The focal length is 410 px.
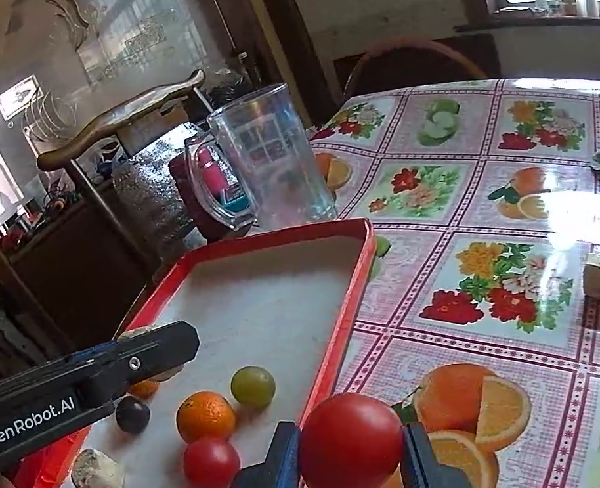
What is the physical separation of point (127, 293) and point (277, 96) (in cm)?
105.5

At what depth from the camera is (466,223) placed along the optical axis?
12.66 inches

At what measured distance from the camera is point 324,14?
167.7cm

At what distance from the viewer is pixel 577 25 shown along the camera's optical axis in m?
1.061

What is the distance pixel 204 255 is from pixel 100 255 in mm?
905

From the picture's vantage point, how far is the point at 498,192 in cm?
34.0

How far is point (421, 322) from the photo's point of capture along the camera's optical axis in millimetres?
246

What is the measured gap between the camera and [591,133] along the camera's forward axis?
0.337 meters

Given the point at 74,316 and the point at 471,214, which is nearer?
the point at 471,214

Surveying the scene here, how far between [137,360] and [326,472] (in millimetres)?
92

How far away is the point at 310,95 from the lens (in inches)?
73.00

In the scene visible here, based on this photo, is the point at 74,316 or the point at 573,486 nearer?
the point at 573,486

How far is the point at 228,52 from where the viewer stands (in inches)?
63.56

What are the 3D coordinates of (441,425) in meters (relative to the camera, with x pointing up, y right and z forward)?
(-0.089, 0.070, 0.178)

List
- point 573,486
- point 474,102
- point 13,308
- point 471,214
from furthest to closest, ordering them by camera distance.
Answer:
1. point 13,308
2. point 474,102
3. point 471,214
4. point 573,486

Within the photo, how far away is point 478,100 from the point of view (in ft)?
1.450

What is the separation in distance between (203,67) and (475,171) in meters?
1.442

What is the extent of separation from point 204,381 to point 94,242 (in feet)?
3.391

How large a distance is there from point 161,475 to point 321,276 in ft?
0.638

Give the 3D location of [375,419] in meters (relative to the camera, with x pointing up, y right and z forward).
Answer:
(-0.047, 0.020, 0.101)

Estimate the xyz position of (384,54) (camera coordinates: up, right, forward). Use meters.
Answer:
(0.885, 0.352, 1.689)

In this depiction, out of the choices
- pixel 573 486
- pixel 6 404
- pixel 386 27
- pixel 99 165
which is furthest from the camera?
pixel 386 27
